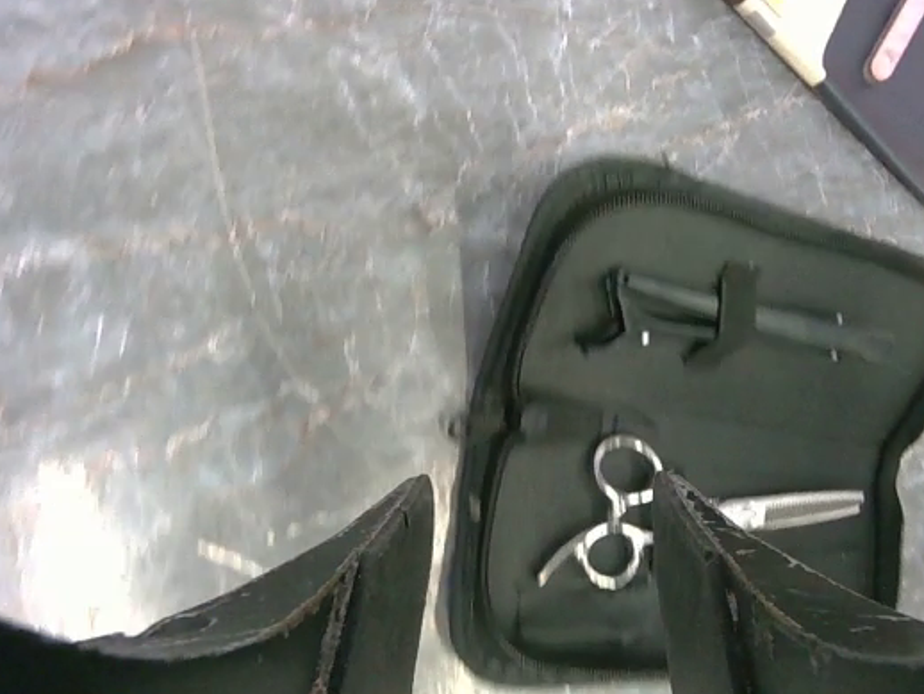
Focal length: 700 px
Would a small rightward step of the gripper, as seen by the wrist camera, shrink its side-to-side gap to the silver scissors at pixel <787, 509>?
=> yes
I want to add a text label beside the silver scissors at pixel <787, 509> on its side away from the gripper. Should it go to the left or right of the silver scissors at pixel <787, 509>?
=> right
To turn away from the case at pixel <751, 407>, should the wrist camera pan left or right?
=> left
